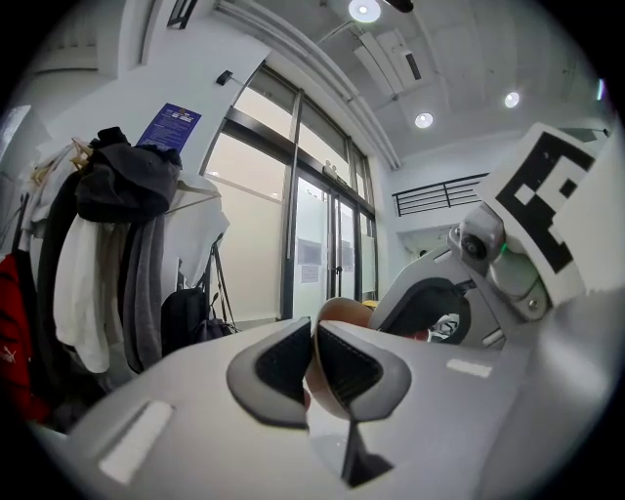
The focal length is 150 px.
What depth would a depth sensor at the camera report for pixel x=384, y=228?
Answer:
Estimated at 327.6 cm.
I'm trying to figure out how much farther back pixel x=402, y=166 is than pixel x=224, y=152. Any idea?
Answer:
Roughly 290.8 cm.
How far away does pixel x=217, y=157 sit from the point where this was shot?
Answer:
110.4 cm, roughly.
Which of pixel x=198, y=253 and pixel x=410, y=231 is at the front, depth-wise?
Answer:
Pixel x=198, y=253, by the look of it.
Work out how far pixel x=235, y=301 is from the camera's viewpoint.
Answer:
114.6 cm or so.
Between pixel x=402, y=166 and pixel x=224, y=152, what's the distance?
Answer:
That's roughly 518.2 cm.
